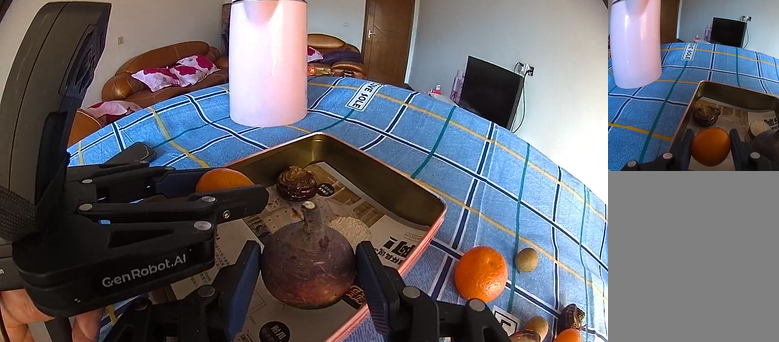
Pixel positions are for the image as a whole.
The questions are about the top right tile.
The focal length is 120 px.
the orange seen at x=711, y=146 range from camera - 9.2 centimeters
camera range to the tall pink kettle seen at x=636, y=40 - 18.7 centimeters
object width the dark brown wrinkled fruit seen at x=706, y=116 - 3.6 centimeters
